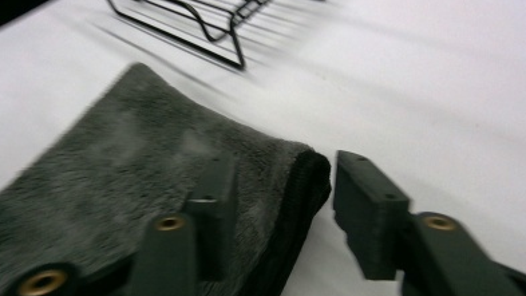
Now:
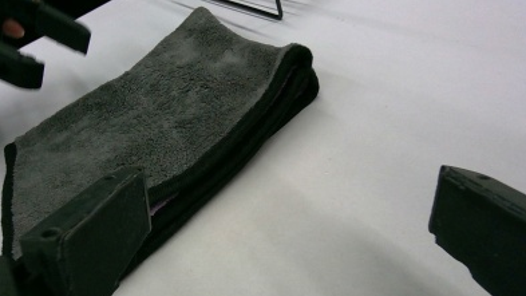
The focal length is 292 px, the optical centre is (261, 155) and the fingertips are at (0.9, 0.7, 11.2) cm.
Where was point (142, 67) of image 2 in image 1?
[56, 170]
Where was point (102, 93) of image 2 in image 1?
out of view
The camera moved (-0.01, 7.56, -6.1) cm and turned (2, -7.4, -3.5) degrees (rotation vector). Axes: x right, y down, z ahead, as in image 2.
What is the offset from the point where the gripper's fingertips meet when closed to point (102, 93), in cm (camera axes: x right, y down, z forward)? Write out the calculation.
Same point in image 1: out of view, so can't triangulate
Depth by eye: about 23.4 cm
Right of the camera: about -12.9 cm
Down from the camera: about -5.0 cm
Offset = (right, down, depth) - fingertips = (-12.9, -5.0, 23.4) - (0.9, 0.7, 11.2) = (-13.8, -5.7, 12.2) cm
Between the fingers? no
